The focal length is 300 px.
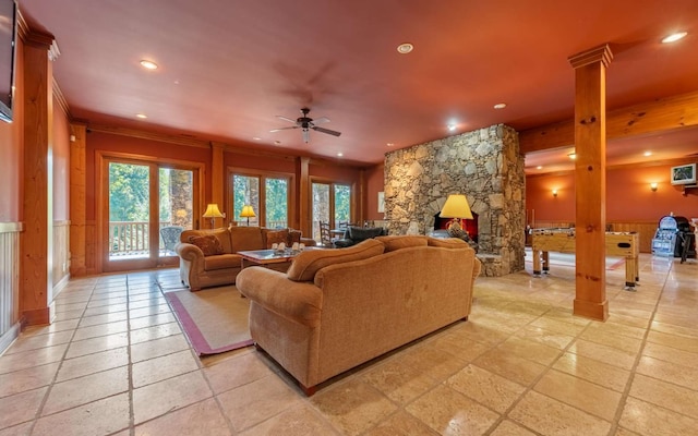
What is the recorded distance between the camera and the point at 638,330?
261cm

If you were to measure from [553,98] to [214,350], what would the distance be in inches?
194

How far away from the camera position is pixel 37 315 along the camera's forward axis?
275 centimetres

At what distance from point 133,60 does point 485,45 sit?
3533 mm

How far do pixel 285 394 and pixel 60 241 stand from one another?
15.4 ft

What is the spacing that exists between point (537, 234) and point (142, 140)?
7392 mm

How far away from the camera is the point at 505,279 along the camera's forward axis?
4703mm

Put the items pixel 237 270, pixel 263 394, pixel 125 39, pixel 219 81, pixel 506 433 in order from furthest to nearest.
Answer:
pixel 237 270, pixel 219 81, pixel 125 39, pixel 263 394, pixel 506 433

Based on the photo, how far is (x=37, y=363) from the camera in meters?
2.07

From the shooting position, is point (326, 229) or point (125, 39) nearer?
point (125, 39)

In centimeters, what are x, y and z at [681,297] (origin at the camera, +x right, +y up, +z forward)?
(410, -98, 366)

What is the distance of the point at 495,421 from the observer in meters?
1.49

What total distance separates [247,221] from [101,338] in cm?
475

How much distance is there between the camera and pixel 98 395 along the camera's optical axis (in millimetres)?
1707

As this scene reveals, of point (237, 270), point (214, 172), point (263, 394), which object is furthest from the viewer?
point (214, 172)

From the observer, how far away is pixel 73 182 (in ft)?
16.6

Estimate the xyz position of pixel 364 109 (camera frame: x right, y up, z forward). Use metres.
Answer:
(0.24, 1.63, 4.44)

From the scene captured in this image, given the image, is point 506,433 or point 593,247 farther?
point 593,247

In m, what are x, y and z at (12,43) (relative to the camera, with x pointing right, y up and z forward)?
(-2.32, 1.21, 2.05)

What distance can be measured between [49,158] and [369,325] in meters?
3.52

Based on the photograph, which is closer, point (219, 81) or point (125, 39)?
point (125, 39)

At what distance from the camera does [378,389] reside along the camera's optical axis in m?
1.76

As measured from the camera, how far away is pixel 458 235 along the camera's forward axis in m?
4.54
